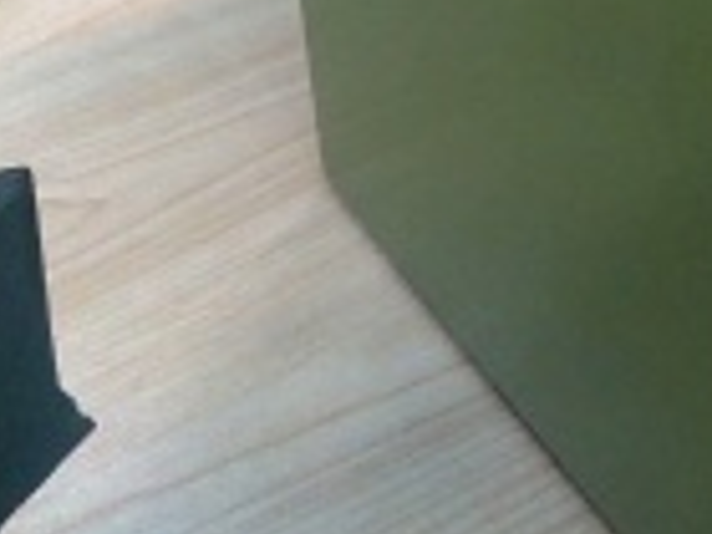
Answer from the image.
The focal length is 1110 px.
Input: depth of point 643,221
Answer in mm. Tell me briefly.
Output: Point 643,221 has a depth from the camera of 116 millimeters.
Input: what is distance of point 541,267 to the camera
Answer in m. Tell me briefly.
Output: Point 541,267 appears at a camera distance of 0.15 meters.
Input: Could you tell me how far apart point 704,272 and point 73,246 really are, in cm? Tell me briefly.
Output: The real-world distance between point 704,272 and point 73,246 is approximately 14 centimeters.
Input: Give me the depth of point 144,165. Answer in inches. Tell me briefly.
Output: The camera sees point 144,165 at a depth of 9 inches.
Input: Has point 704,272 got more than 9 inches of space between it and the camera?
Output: no
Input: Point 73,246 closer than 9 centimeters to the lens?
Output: no
